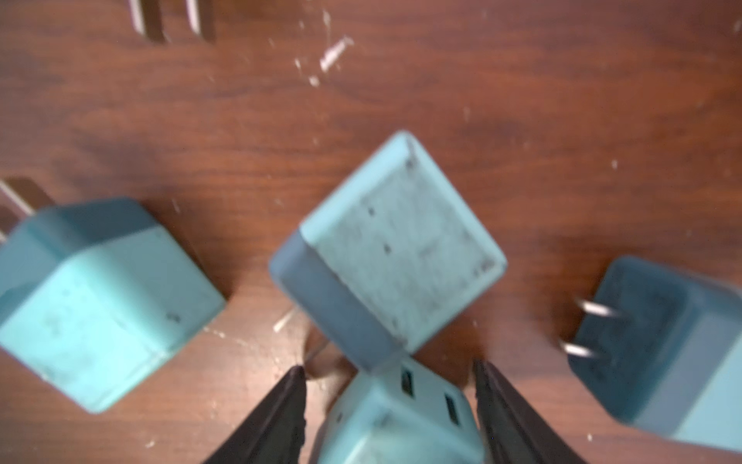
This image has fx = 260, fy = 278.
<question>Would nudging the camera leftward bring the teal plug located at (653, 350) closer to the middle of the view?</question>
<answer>no</answer>
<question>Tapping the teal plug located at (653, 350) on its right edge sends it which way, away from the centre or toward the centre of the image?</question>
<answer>toward the centre</answer>
